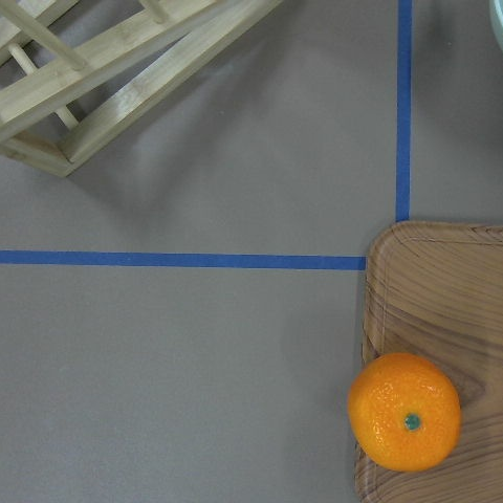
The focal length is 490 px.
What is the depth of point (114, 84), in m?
0.36
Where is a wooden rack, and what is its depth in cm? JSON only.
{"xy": [96, 73], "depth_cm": 28.9}
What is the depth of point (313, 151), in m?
0.36
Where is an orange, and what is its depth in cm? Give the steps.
Pixel: (406, 411)
Edge pixels: (396, 352), (413, 471)
Size in pixels = sqrt((413 - 396)**2 + (471 - 352)**2) = 120 px
Physical size ~ 7.0 cm
Distance from the camera = focal length * physical size / size in pixels = 490 * 7.0 / 120 = 28.6 cm
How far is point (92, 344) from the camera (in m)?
0.36
